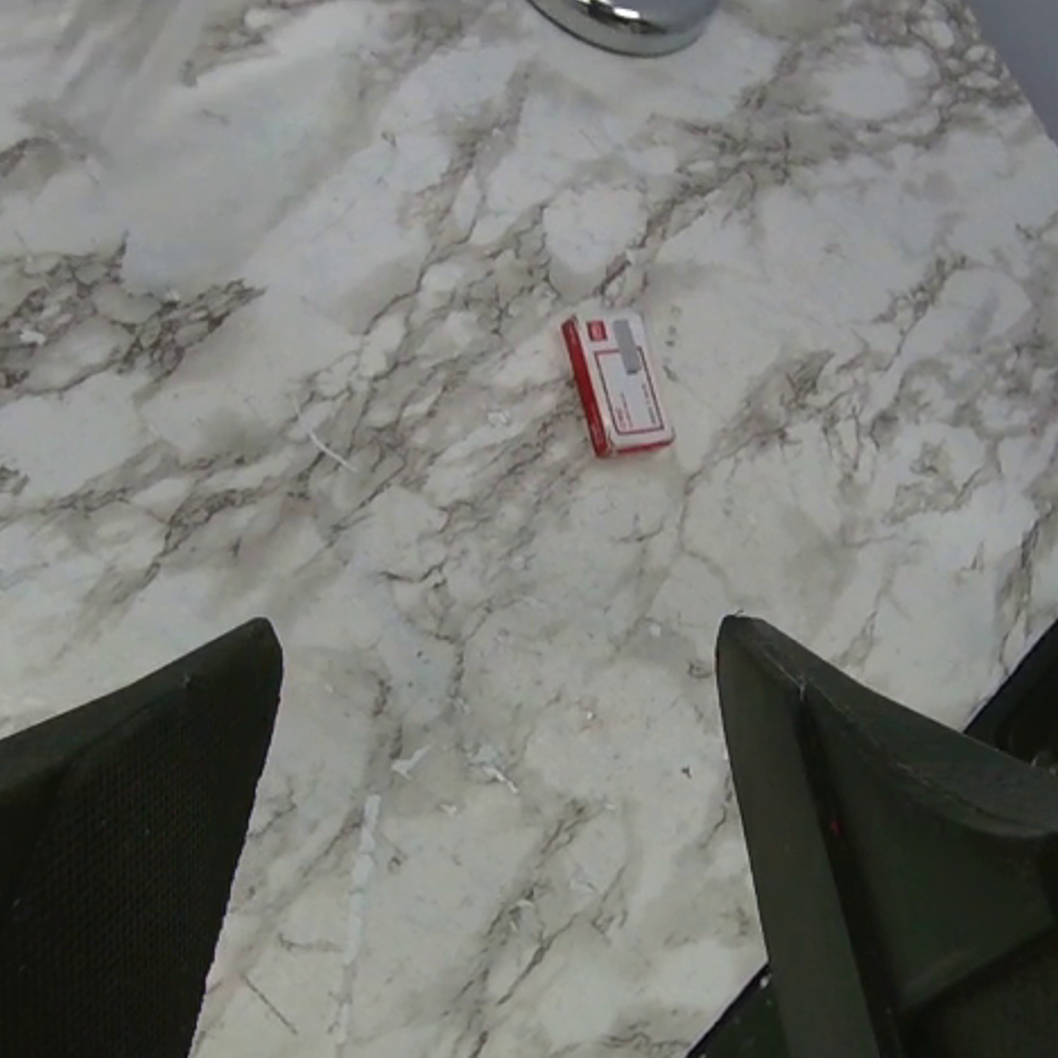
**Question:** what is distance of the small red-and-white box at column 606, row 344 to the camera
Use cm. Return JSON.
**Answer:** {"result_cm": 42.4}

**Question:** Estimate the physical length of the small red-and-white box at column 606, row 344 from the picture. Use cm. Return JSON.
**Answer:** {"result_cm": 7.0}

